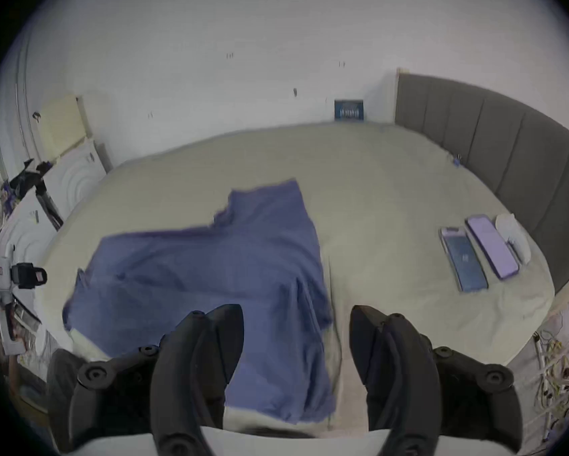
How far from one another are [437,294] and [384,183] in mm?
295

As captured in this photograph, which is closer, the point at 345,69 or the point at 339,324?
the point at 339,324

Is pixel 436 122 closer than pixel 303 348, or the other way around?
pixel 303 348

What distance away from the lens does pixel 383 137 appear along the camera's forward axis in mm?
648

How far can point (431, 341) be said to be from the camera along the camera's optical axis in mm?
174

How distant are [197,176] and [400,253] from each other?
0.64m

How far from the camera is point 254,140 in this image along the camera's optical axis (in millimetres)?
810

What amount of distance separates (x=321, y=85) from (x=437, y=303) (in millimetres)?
1105

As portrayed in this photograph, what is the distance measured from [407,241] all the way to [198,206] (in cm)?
48.5

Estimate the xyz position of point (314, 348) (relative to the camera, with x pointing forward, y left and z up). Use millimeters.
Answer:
(202, -35, -148)

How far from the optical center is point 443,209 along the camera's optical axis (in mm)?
325

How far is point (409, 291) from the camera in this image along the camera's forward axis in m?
0.23

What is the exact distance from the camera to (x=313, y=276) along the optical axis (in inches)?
10.68

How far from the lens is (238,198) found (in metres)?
0.45

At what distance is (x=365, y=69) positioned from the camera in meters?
0.75

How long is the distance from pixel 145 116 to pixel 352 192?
1.41 meters

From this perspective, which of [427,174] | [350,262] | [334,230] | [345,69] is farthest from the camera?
[345,69]

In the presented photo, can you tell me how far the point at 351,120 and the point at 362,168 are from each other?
2.118 feet

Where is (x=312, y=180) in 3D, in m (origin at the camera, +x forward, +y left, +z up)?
(0.474, -0.072, 0.122)

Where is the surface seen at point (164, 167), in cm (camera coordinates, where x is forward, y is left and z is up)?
(77.8, 58.2, 28.6)

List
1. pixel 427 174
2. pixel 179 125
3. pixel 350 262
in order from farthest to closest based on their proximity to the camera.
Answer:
pixel 179 125 > pixel 427 174 > pixel 350 262

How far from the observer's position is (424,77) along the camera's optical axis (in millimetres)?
496

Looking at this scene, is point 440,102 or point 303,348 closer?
point 303,348
